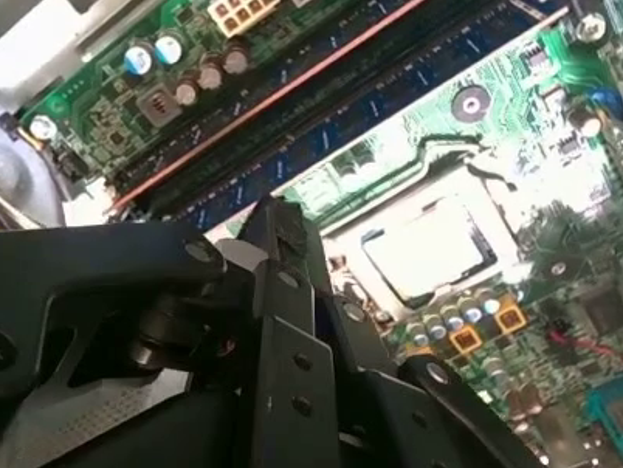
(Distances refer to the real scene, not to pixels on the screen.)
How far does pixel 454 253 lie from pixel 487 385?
0.073m

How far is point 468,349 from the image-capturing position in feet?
0.808

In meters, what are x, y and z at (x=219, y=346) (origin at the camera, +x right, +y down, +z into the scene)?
(-0.016, 0.020, 0.107)

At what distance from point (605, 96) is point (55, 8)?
16.8cm

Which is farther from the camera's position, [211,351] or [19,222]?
[19,222]

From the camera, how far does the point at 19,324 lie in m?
0.071

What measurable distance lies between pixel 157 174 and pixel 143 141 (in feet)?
0.105

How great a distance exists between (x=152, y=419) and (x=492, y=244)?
17.2cm

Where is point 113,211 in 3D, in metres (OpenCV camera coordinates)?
(-0.063, -0.007, 0.193)

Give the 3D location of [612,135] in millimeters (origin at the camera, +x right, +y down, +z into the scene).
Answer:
(90, -29, 192)

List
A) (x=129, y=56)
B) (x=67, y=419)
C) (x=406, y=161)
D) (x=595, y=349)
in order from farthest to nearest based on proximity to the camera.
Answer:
(x=595, y=349) → (x=406, y=161) → (x=129, y=56) → (x=67, y=419)

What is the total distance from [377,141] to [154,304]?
4.84 inches

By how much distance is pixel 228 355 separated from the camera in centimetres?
10.1

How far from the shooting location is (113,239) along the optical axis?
9.8 cm

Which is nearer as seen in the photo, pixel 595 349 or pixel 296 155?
pixel 296 155

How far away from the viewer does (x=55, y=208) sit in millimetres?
224

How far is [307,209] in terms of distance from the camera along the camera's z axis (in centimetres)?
21.7

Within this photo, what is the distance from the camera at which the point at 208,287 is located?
4.24 inches

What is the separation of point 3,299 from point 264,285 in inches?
1.89

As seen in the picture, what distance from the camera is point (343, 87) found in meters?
0.190

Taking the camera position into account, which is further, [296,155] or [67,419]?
[296,155]

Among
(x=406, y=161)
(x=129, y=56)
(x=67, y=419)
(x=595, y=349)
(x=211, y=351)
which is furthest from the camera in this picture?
(x=595, y=349)

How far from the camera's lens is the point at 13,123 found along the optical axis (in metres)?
0.195
